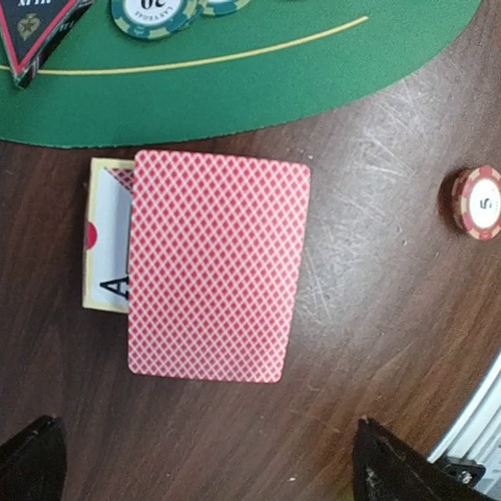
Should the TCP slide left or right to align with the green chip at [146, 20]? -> Left
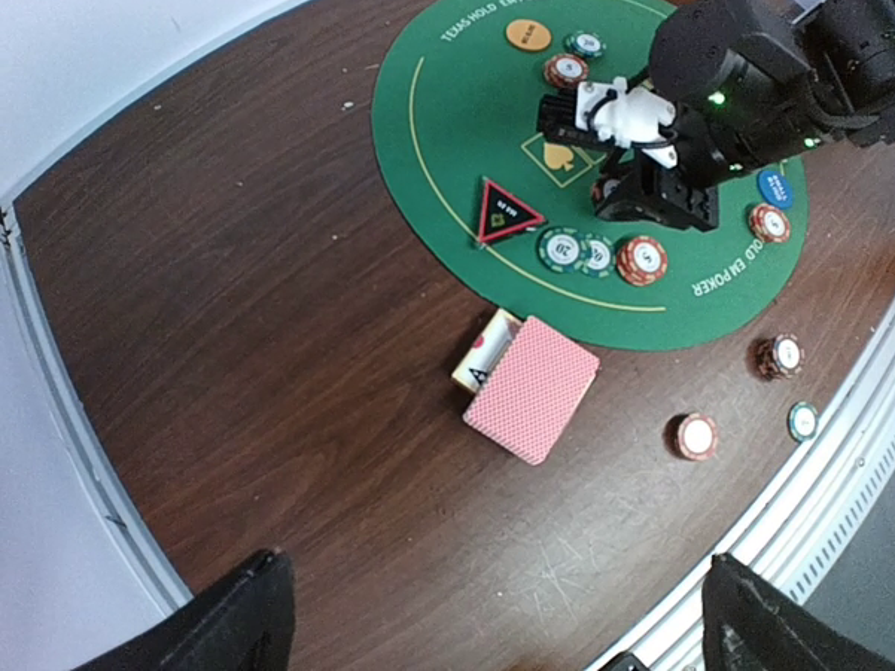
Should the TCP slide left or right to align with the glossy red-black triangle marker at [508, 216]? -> Right
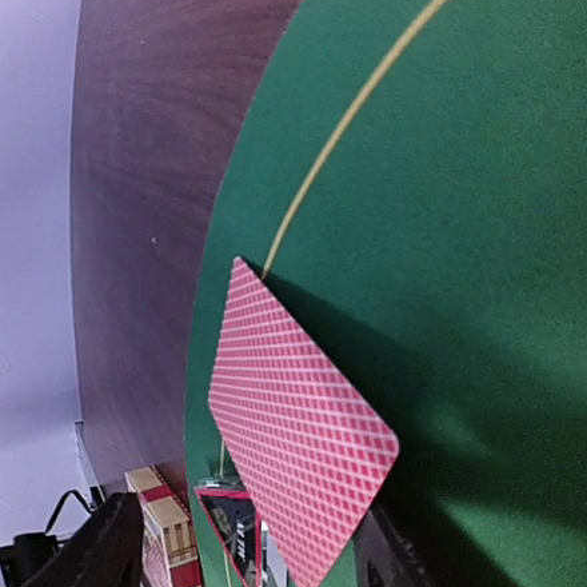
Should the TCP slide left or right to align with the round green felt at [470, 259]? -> Right
